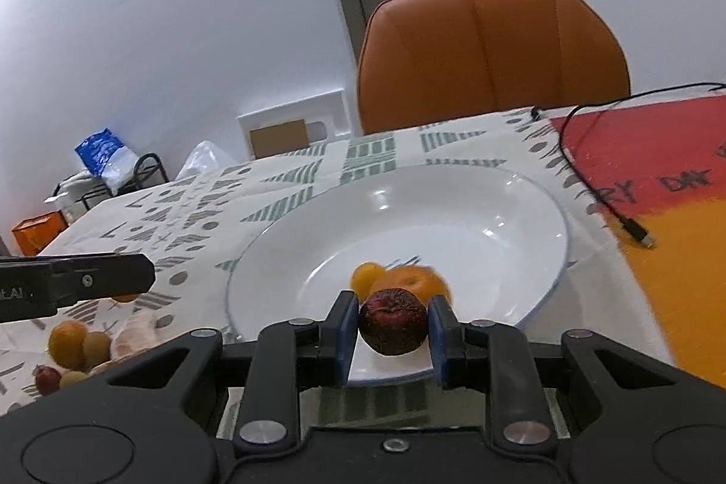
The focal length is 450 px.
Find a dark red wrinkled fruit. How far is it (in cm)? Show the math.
Location: (391, 314)
Edges: (393, 288), (393, 355)
Apparent size = 355 - 288 = 67 px
Actual size ≈ 1.9 cm
Distance = focal length · actual size / apparent size = 450 · 1.9 / 67 = 12.8 cm
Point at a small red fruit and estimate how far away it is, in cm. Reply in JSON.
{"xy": [46, 377], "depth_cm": 23.5}
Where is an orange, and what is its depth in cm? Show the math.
Location: (421, 279)
Edges: (380, 276), (450, 291)
Apparent size = √((450 - 380)² + (291 - 276)²) = 72 px
Actual size ≈ 3.7 cm
Distance = focal length · actual size / apparent size = 450 · 3.7 / 72 = 23.1 cm
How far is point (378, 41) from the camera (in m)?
0.722
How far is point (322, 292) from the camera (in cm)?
29.1
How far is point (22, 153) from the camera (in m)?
1.848
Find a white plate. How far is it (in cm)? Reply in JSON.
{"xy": [485, 228], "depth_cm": 29.9}
